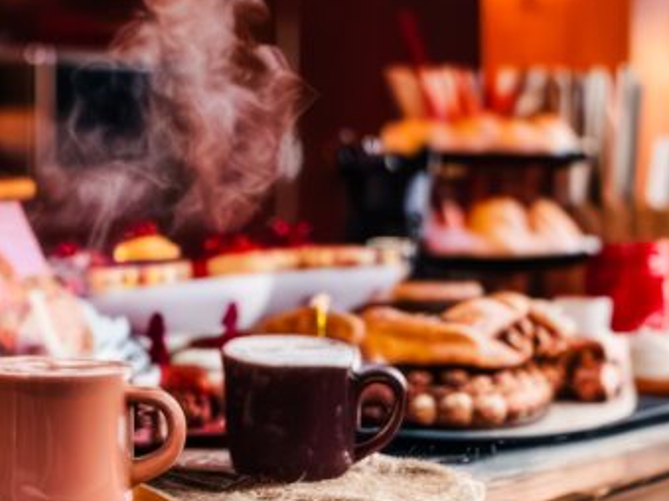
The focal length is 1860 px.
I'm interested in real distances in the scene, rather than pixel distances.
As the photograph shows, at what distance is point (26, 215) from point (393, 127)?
1.07m

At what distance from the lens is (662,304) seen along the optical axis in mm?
3211

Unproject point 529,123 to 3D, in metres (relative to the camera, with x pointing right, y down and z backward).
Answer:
(0.38, -0.25, -3.63)

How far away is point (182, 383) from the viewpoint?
2.35m

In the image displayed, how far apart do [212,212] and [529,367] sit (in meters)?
0.65

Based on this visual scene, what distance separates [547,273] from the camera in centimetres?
378

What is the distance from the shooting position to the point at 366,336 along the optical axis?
2514 mm

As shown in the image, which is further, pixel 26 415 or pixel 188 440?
pixel 188 440

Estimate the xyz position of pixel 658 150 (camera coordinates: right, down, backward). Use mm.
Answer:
(677, -209, -3914)

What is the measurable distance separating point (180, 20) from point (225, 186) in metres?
0.32

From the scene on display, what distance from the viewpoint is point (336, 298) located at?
10.0ft

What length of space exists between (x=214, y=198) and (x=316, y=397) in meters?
1.02

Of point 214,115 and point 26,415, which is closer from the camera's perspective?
point 26,415

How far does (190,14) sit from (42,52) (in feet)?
12.3

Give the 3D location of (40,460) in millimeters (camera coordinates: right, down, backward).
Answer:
(-269, 192, -1697)

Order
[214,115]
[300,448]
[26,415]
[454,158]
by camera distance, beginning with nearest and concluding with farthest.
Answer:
1. [26,415]
2. [300,448]
3. [214,115]
4. [454,158]

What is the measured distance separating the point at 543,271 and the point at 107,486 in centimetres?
197

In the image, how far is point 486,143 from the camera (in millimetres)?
3548

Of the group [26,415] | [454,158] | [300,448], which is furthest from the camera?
[454,158]

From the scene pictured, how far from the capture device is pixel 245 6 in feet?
9.43

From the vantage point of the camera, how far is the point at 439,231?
3.48 metres

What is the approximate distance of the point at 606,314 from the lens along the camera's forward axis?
2989 mm
